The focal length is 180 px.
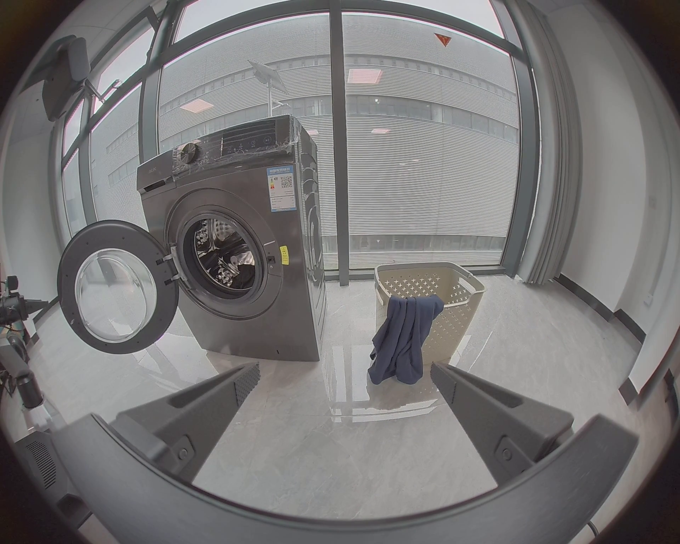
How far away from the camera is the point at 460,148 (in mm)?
1015

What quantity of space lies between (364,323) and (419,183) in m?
1.00

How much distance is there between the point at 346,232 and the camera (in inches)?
44.60

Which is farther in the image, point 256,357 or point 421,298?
point 256,357

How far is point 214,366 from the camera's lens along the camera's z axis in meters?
0.67

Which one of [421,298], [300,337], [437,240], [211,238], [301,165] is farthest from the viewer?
[437,240]

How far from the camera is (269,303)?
0.58 metres

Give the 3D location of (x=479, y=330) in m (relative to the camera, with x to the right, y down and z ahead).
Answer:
(0.735, 0.320, 0.803)

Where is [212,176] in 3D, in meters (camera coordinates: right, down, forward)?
(-0.343, -0.253, 0.398)

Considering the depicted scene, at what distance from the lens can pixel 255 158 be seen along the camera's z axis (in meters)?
0.38

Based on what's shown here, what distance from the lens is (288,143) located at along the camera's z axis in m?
0.36

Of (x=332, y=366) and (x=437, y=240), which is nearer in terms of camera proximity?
(x=332, y=366)

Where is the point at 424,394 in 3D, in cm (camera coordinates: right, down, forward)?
(31.0, 45.4, 55.7)

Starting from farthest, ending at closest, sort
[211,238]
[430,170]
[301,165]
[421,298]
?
[430,170]
[211,238]
[421,298]
[301,165]

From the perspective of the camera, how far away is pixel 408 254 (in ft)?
4.54

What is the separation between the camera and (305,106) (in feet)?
2.94

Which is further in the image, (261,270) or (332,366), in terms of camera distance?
(332,366)

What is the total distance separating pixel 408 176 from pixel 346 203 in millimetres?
499

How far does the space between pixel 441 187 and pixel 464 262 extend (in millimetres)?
689

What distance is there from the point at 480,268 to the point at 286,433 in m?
1.76

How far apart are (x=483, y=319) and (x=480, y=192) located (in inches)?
38.12

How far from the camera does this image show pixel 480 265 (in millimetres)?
1410

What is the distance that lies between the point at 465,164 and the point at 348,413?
1632mm
